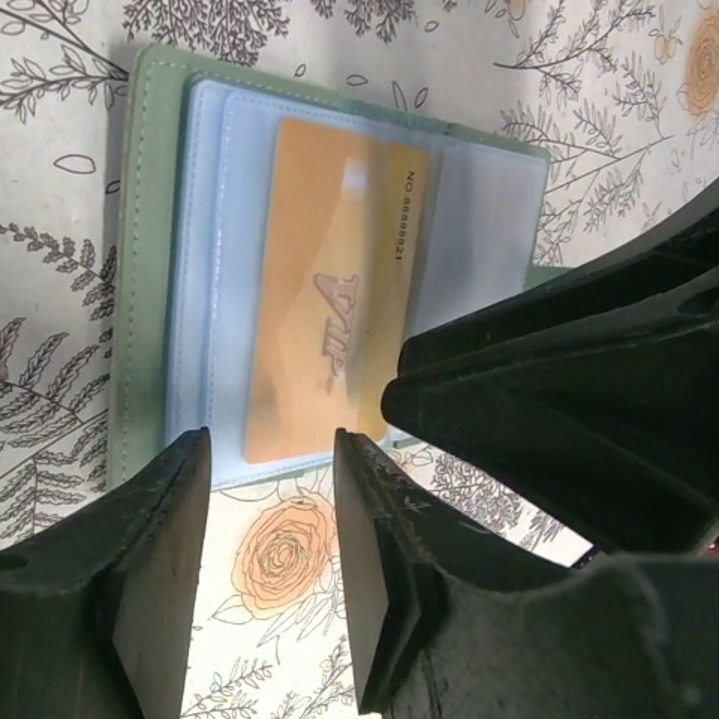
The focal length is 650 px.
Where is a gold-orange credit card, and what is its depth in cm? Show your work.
Location: (349, 179)
Endpoints: (320, 451), (354, 134)
Size in pixels = √((354 - 320)² + (451 - 134)²) = 319 px
True size ≈ 8.6 cm
Distance from the camera = focal length · true size / size in pixels = 650 · 8.6 / 319 = 17.5 cm
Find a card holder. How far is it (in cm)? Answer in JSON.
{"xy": [486, 186], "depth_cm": 20.3}
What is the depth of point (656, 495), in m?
0.147
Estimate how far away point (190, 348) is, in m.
0.152
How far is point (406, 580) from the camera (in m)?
0.068
